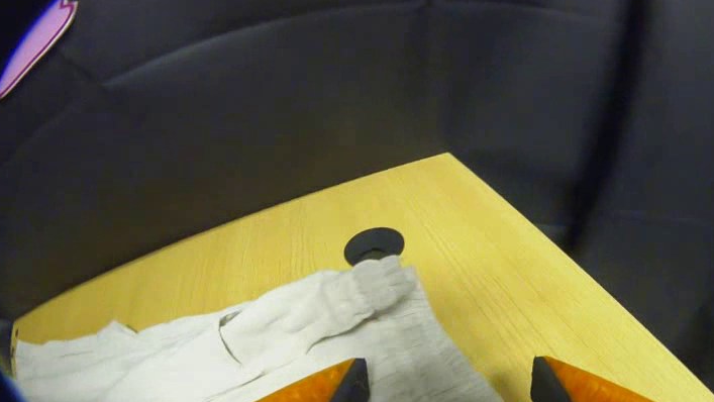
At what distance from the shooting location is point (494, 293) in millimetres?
210

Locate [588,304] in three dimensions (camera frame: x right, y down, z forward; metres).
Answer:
(0.160, 0.083, 0.174)

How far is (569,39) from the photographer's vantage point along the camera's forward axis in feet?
0.809

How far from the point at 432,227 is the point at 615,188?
27.1cm

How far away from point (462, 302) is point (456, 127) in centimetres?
21.6

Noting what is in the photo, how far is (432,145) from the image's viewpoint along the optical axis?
1.150 ft

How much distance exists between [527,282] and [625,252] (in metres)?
0.273

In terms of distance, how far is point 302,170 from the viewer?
33.5cm

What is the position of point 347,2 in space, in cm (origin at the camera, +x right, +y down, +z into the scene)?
(-1.8, -16.9, 20.2)

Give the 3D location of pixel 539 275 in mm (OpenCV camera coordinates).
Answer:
(137, 64, 210)

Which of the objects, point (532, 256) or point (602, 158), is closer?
point (532, 256)

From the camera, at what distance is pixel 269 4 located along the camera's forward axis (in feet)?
0.628

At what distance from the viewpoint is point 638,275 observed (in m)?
0.317

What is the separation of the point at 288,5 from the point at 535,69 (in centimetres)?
25.0

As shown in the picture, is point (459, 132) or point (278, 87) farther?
point (459, 132)

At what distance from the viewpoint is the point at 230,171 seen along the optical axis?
30.7 cm

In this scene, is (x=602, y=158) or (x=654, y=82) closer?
(x=654, y=82)

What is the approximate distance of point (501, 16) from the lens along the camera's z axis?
0.225 metres

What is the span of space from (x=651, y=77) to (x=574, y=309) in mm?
325

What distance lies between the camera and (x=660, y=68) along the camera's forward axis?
218 mm

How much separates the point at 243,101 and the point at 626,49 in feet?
1.374
